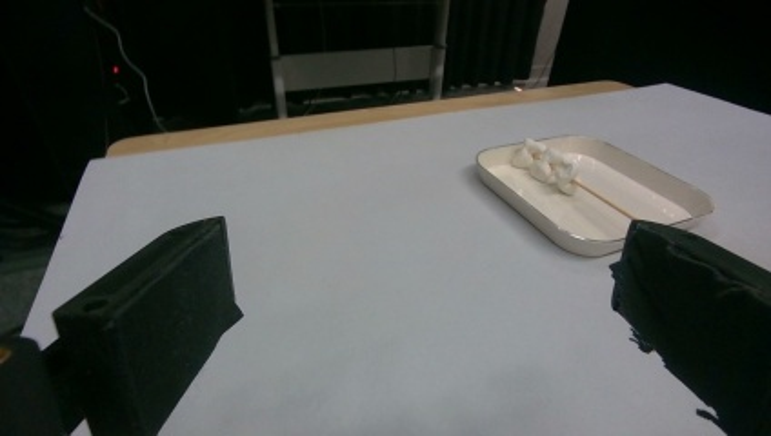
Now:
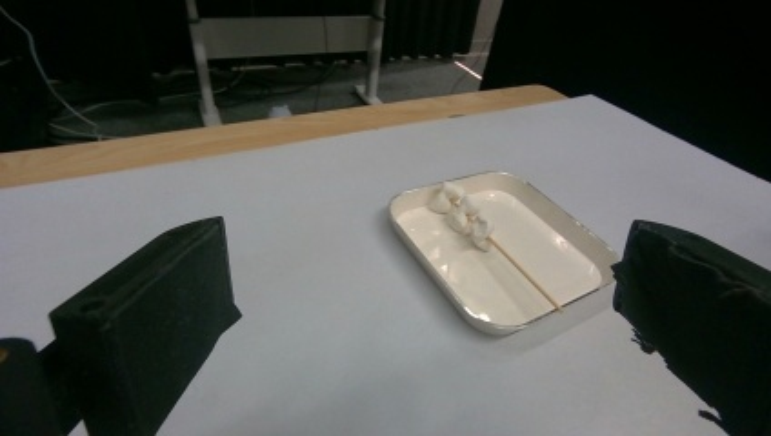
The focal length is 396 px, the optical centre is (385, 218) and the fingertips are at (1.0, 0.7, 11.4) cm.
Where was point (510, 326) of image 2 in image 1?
[607, 241]
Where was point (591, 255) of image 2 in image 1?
[677, 199]
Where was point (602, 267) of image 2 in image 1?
[688, 208]
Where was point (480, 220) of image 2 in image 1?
[565, 164]
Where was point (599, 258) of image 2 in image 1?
[684, 201]
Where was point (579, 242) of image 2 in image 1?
[664, 190]
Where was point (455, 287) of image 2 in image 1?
[545, 220]
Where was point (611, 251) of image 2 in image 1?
[699, 191]
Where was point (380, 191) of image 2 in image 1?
[465, 153]
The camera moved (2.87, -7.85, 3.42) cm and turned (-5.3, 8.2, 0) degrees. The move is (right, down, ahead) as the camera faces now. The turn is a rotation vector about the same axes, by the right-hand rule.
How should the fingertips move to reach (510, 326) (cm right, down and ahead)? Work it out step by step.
In image 1: (607, 241)
Lens distortion: small
Without the rotation = (607, 241) rotated by (5.3, -8.2, 0) degrees = (537, 204)
Parallax in y = 204 - 326 = -122 px
Pixels from centre = 204 - 218 = -14 px
Depth = (focal length * move down - pixels from centre * move ahead) / parallax = (396 * (-7.85) - (-14) * 3.42) / (-122) = (-3108.6 - (-47.88)) / (-122) = -3060.72 / (-122) = 25.1 cm
Right of the camera = (x - centre x) * depth / focal length = (510 - 385) * 25.1 / 396 = 7.9 cm
Down from the camera = (y - centre y) * depth / focal length = (326 - 218) * 25.1 / 396 = 6.8 cm
Offset = (right, down, depth) - fingertips = (7.9, 6.8, 25.1) - (1.0, 0.7, 11.4) = (6.9, 6.1, 13.7) cm
Is that point where the fingertips would close? no
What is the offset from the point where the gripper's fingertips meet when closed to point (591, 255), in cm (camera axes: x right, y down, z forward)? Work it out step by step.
In image 1: (677, 199)
Lens distortion: small
Without the rotation = (677, 199) rotated by (5.3, -8.2, 0) degrees = (599, 165)
Parallax in y = 165 - 255 = -90 px
Pixels from centre = 165 - 218 = -53 px
Depth = (focal length * move down - pixels from centre * move ahead) / parallax = (396 * (-7.85) - (-53) * 3.42) / (-90) = (-3108.6 - (-181.26)) / (-90) = -2927.34 / (-90) = 32.5 cm
Right of the camera = (x - centre x) * depth / focal length = (591 - 385) * 32.5 / 396 = 16.9 cm
Down from the camera = (y - centre y) * depth / focal length = (255 - 218) * 32.5 / 396 = 3.0 cm
Offset = (right, down, depth) - fingertips = (16.9, 3.0, 32.5) - (1.0, 0.7, 11.4) = (15.9, 2.3, 21.1) cm
Is that point where the fingertips would close? no
